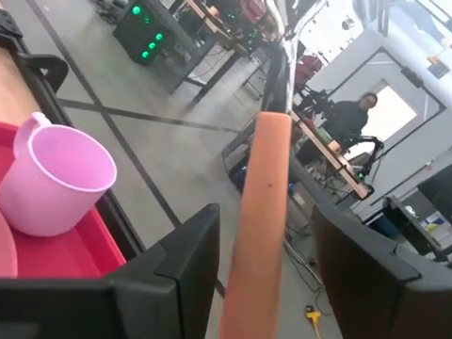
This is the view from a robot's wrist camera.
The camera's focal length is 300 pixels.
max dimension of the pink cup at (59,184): 11 cm
